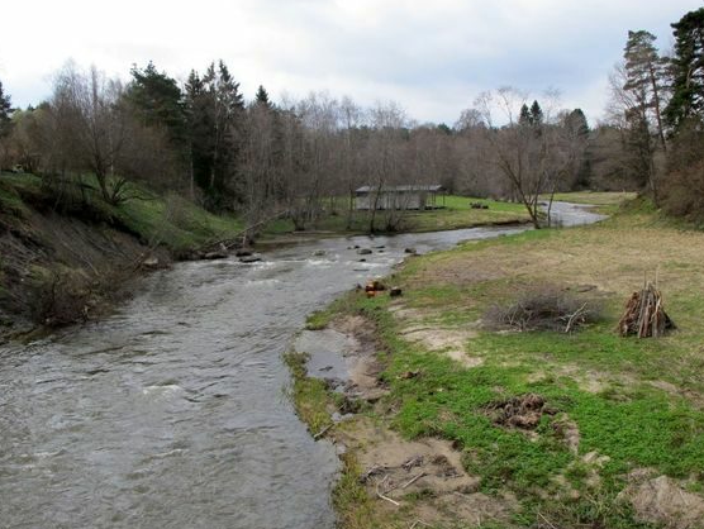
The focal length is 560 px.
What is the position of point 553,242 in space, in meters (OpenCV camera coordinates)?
(12.90, -1.41, 35.79)

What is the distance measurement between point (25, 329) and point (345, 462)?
1451 centimetres

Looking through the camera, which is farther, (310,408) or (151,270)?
(151,270)

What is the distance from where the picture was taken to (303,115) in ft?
237

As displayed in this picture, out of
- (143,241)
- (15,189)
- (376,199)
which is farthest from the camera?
(376,199)

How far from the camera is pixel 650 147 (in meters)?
47.0

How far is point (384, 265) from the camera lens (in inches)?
1390

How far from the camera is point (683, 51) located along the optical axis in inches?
1667

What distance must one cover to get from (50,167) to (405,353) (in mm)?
27159

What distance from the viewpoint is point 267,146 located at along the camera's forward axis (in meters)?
60.5

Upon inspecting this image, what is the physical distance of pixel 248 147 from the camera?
61.2 m

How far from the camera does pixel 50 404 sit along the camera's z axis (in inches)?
515

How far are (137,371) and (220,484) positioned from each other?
277 inches

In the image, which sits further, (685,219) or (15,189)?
(685,219)

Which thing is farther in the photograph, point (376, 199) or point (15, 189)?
point (376, 199)

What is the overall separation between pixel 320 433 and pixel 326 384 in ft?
8.95

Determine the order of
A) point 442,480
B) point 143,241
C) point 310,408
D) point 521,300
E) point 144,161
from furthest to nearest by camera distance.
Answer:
1. point 144,161
2. point 143,241
3. point 521,300
4. point 310,408
5. point 442,480

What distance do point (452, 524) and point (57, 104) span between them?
40.9 m

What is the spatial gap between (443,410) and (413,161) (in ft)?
202

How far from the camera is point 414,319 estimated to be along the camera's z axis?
59.4ft

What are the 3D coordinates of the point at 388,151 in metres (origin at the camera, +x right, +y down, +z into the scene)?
(3.95, -12.40, 61.71)

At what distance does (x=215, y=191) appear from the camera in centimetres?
6683

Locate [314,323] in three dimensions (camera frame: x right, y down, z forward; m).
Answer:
(-1.36, 2.15, 20.33)
